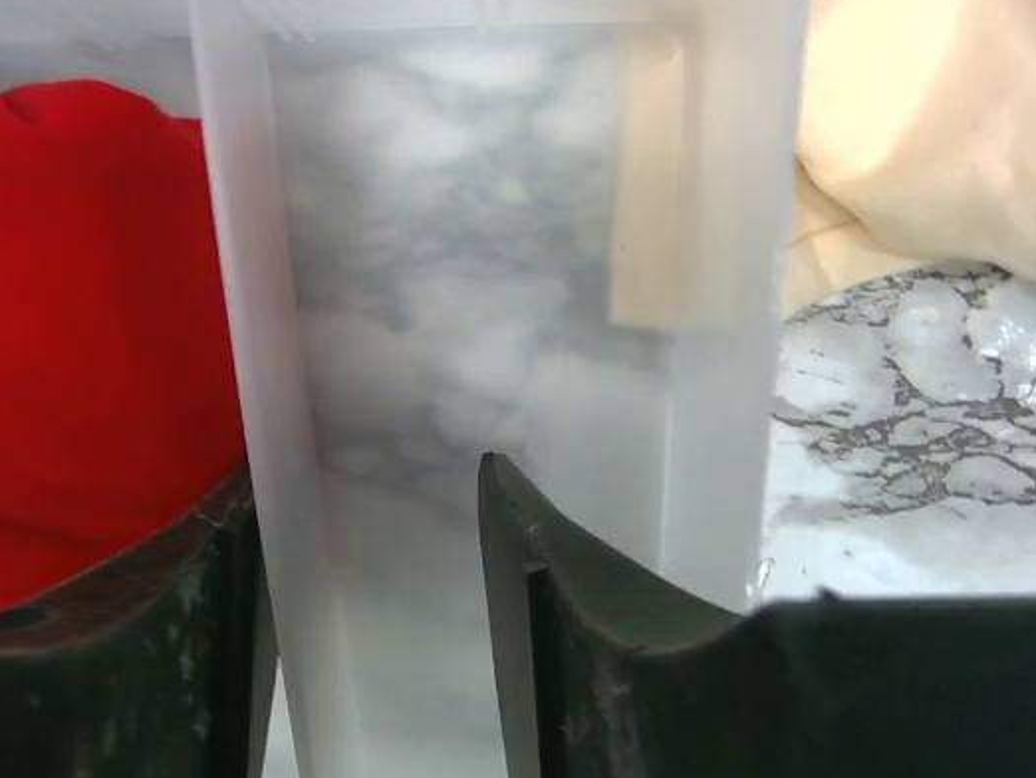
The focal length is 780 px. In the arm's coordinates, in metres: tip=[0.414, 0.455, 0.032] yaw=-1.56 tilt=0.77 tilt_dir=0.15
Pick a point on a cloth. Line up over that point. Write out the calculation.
Cloth: at (34, 358)
Spot straight below the gripper: (397, 460)
Offset right in the picture ≈ -0.045 m
Offset up in the picture ≈ 0.025 m
Picture right, in the arm's axes = (cos(yaw), sin(yaw)) = (cos(-1.56), sin(-1.56)) = (0.011, -1.000)
Picture up, in the arm's axes = (-sin(yaw), cos(yaw)) = (1.000, 0.011)
Move = offset right · picture right + offset up · picture up = -0.045 · (0.011, -1.000) + 0.025 · (1.000, 0.011) = (0.025, 0.045) m
New position = tip + move = (0.414, 0.455) + (0.025, 0.045) = (0.439, 0.500) m
Distance to move = √(0.025² + 0.045²) = 0.051 m
Lined up before the move (within 0.02 m)? 0.051 ≥ 0.02, so no
